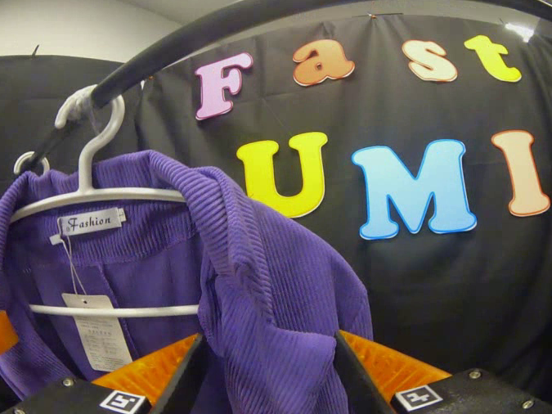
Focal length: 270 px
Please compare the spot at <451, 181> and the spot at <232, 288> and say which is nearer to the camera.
spot at <232, 288>
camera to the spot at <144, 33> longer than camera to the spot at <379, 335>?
yes
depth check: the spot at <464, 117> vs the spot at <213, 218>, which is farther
spot at <464, 117>
